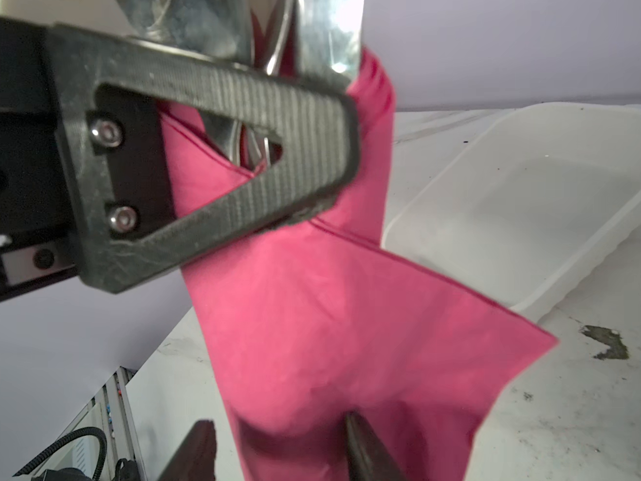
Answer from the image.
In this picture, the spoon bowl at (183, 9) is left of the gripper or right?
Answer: left
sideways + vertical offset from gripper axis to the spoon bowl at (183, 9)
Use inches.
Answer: left: 0.8 in, then up: 3.9 in
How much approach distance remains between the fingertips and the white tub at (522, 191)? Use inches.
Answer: about 11.9 in
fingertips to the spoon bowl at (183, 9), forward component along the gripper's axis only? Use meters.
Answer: about 0.031 m
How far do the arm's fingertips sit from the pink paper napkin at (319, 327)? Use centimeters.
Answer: about 3.6 cm
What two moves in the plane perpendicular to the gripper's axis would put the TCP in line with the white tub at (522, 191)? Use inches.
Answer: right: 11.5 in, then down: 1.2 in
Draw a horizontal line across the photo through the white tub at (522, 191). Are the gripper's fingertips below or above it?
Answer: below
